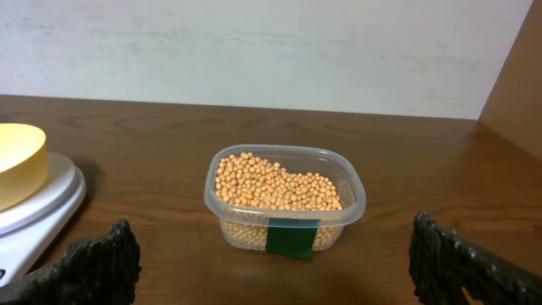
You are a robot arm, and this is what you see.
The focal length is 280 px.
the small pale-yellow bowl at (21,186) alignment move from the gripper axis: 23.7cm to the left and 6.8cm down
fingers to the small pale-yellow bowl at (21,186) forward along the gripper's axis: 14.9cm
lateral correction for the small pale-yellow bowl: left
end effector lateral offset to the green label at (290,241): 2.1cm to the right
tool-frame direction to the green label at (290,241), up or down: down
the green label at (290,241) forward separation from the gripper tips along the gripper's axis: 13.9cm
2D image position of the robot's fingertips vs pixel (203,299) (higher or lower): higher
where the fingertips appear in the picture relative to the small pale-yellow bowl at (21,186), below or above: below
